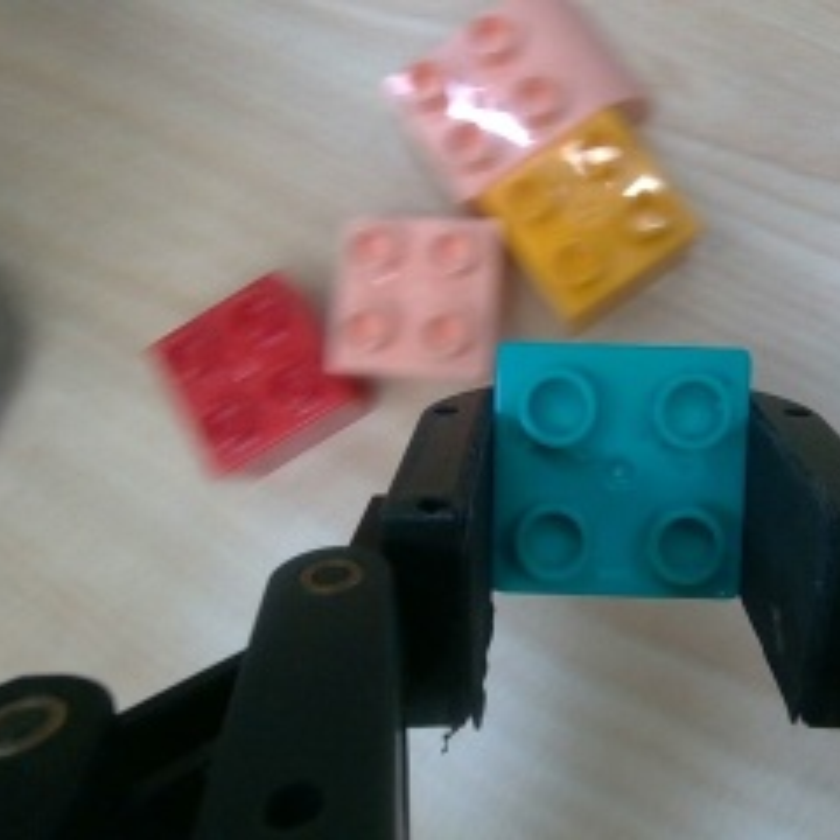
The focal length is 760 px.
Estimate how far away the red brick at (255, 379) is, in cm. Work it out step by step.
Actual span ~ 3.3 cm
Opposite edges: (185, 423), (323, 338)
Span in pixels = sqrt((323 - 185)**2 + (423 - 338)**2) = 162 px
Depth = focal length * actual span / span in pixels = 760 * 3.3 / 162 = 15.5 cm
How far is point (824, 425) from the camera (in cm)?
9.2
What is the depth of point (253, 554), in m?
0.173
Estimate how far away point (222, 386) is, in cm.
15.7
